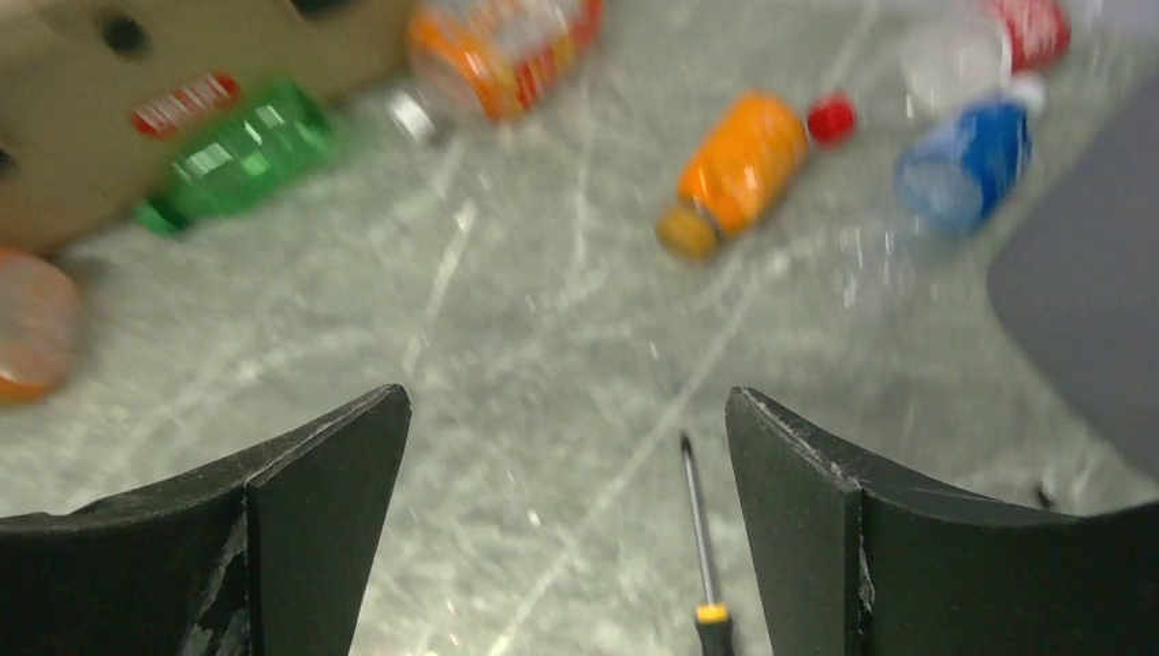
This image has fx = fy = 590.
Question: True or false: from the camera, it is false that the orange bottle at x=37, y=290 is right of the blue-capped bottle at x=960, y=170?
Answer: true

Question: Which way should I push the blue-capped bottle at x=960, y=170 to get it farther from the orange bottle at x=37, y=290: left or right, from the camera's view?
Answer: right

